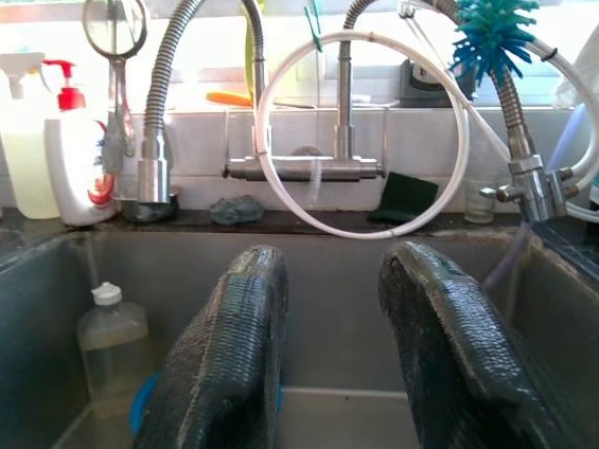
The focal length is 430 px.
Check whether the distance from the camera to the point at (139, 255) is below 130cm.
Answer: Yes.
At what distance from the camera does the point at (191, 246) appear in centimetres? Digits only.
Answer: 52.3
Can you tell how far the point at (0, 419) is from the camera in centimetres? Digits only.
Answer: 40.5
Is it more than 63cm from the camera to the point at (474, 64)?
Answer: No.
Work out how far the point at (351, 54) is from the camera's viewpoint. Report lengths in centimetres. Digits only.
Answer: 46.1
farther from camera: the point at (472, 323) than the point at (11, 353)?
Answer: No.
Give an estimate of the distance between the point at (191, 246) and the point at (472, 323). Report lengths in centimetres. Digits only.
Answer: 48.6
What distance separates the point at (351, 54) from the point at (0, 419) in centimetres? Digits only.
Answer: 50.8
